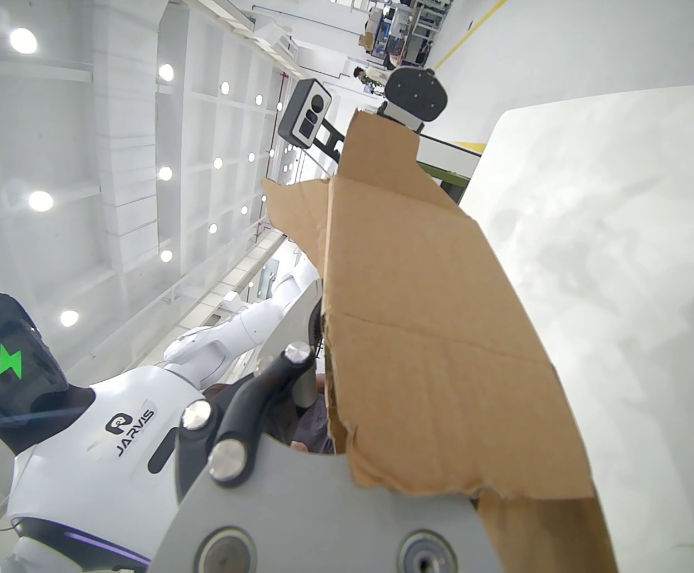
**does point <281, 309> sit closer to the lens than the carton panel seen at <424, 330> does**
no

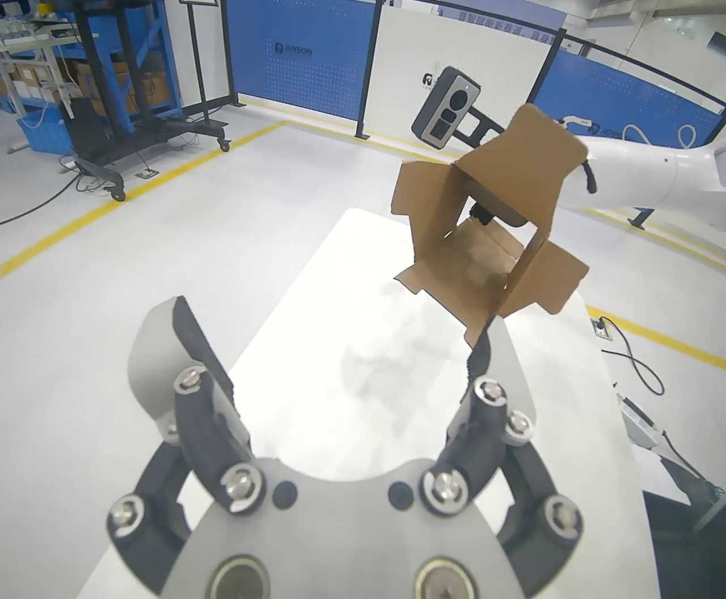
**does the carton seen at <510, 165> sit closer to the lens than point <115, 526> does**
no

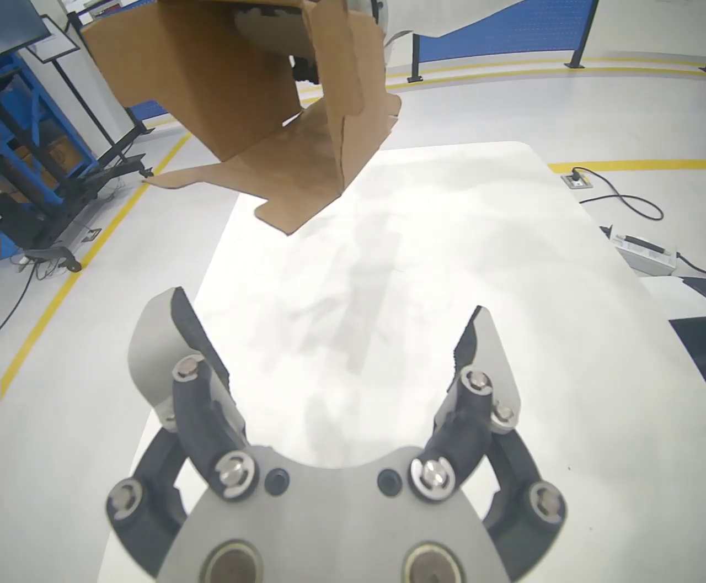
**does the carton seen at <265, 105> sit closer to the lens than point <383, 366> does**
yes

